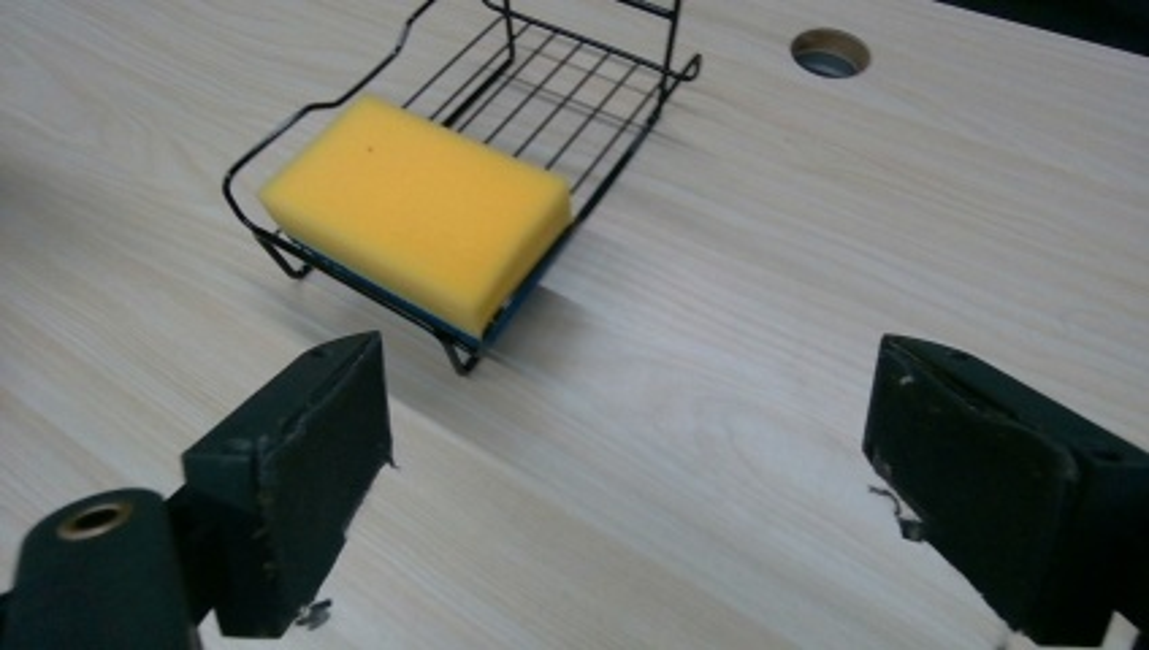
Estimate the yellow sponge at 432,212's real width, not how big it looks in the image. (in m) About 0.072 m.
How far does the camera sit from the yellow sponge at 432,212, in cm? About 23.1 cm.
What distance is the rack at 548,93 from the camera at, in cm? About 35.8 cm.
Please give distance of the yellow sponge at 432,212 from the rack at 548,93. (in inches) About 6.5 in.
